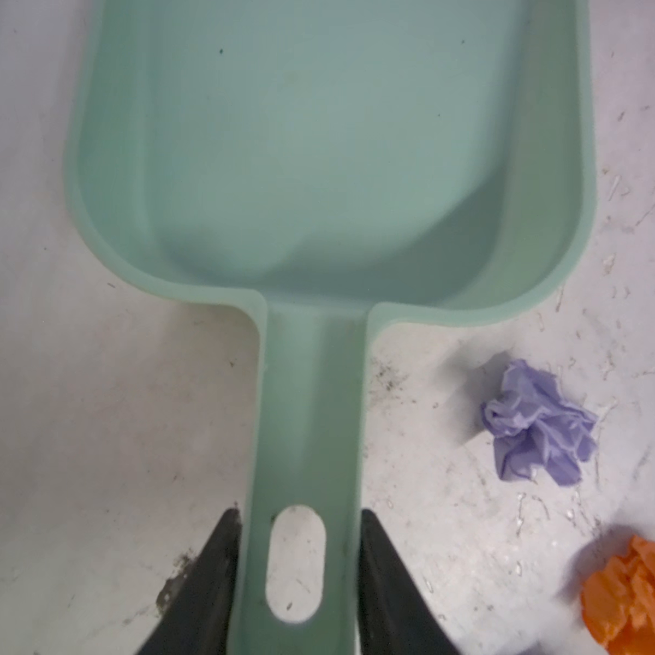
<question>As the picture shows it, must the lilac scrap seen at (x=536, y=432) be moved right or left so that it lines up with the unmoving gripper? Format: JSON</question>
<answer>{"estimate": "left"}</answer>
<question>Imagine someone sliding the lilac scrap seen at (x=536, y=432) over to the green dustpan. Right or left, in the image? Format: JSON</question>
<answer>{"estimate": "left"}</answer>
<question>In the picture, would the green dustpan be moved right or left to get to the orange scrap seen at (x=643, y=601)? Format: JSON</question>
<answer>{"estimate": "right"}</answer>
<question>For the lilac scrap seen at (x=536, y=432) to reach the green dustpan, which vertical direction in the image does it need to move? Format: JSON</question>
<answer>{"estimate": "up"}</answer>
